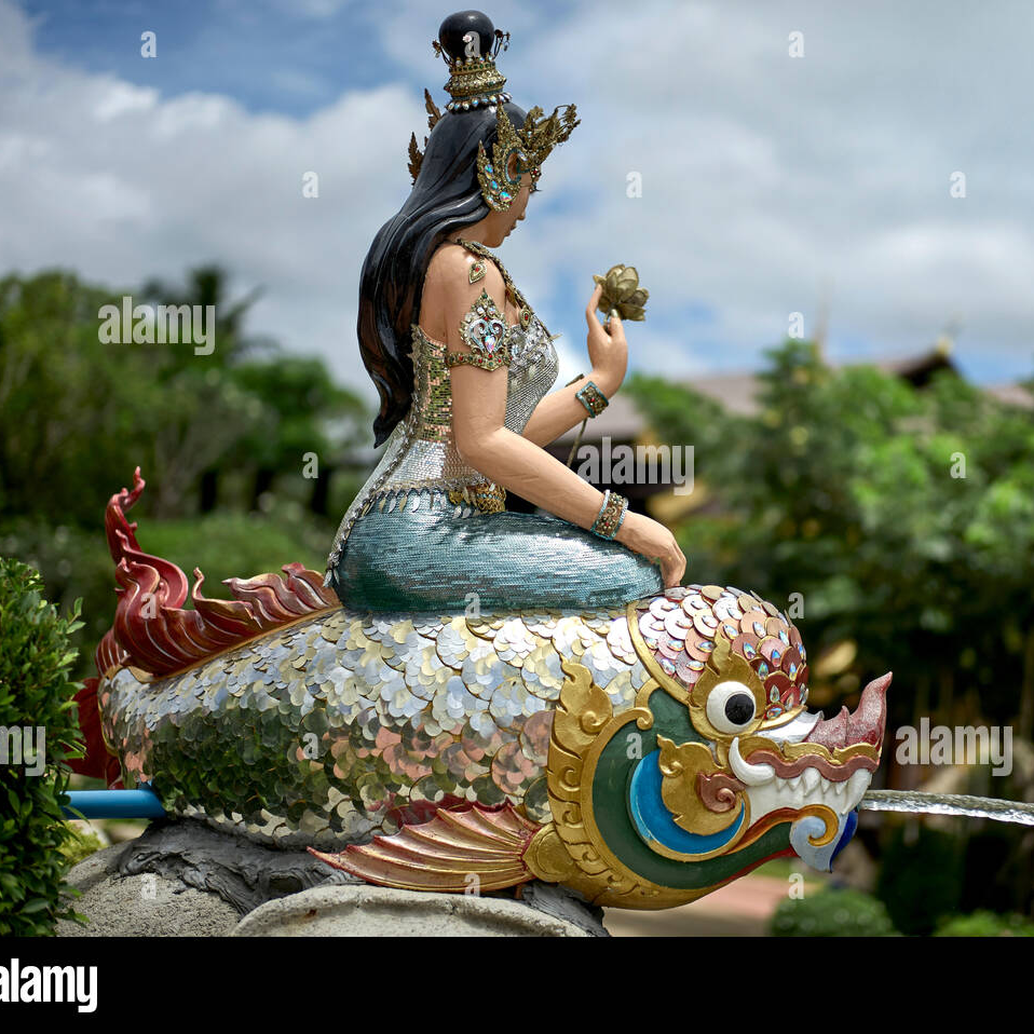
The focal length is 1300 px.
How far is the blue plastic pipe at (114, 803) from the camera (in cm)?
381.6
